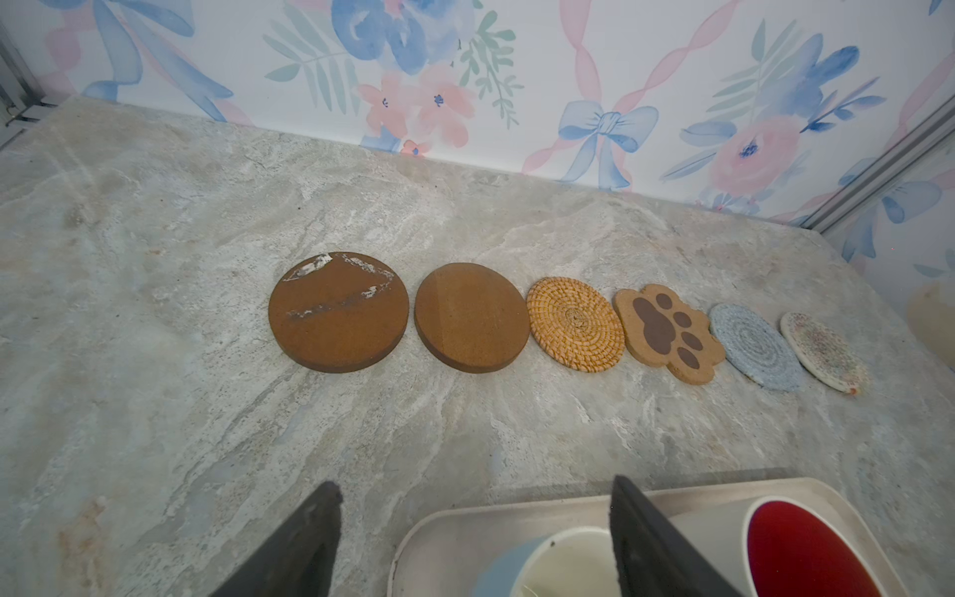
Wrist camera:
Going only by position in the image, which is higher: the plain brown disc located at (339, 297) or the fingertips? The plain brown disc located at (339, 297)
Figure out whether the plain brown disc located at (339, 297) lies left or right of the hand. Left
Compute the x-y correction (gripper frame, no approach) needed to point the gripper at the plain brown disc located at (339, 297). Left 0.11 m / down 0.03 m
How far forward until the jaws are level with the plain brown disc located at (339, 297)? Approximately 0.19 m
